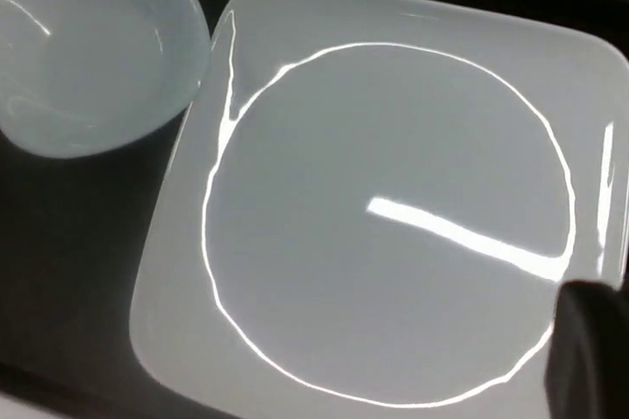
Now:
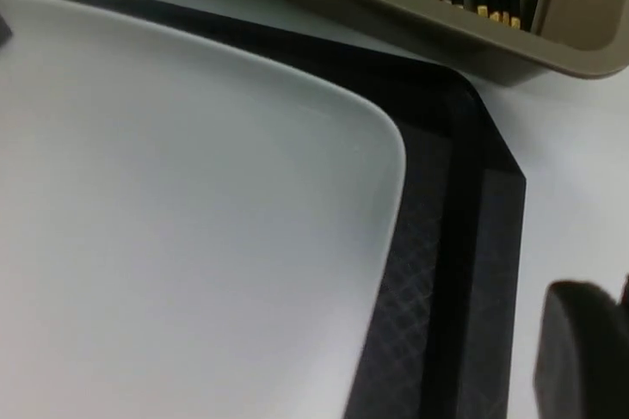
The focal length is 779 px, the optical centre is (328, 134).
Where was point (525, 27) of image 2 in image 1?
out of view
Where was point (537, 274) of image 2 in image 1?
out of view
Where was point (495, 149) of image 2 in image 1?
out of view
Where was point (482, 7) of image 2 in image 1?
out of view
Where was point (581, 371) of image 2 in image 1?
on the gripper
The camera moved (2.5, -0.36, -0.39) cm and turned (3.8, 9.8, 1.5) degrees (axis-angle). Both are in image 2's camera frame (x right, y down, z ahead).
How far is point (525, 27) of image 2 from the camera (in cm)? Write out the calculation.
Match in image 1: out of view, so can't triangulate
Estimated depth: about 49.6 cm
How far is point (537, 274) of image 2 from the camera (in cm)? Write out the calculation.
Match in image 1: out of view, so can't triangulate
Estimated depth: about 45.2 cm
